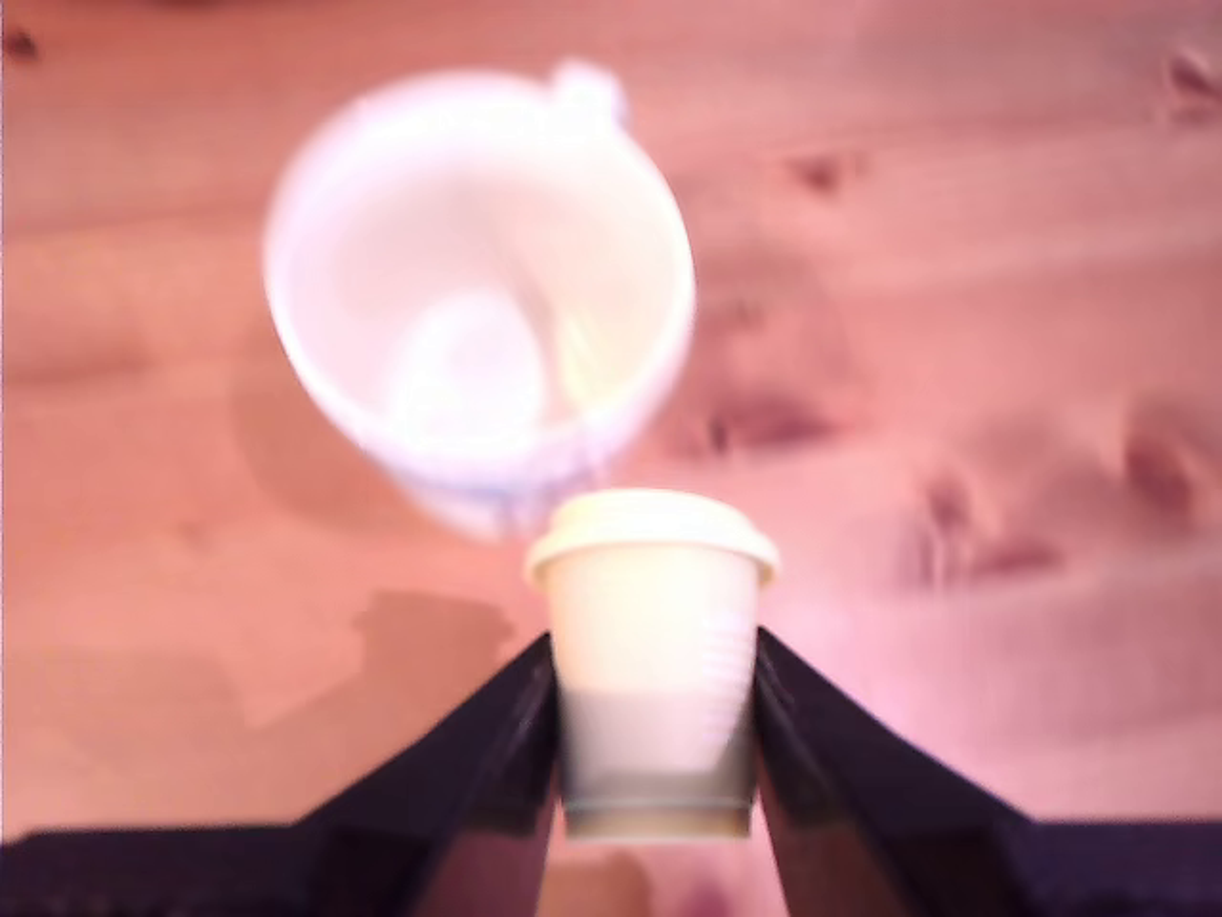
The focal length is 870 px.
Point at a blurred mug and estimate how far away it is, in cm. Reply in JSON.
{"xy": [476, 287], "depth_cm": 24.7}
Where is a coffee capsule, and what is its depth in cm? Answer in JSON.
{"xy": [653, 648], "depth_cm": 11.0}
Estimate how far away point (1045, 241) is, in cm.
28.2
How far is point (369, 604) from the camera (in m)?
0.230
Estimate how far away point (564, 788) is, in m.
0.112
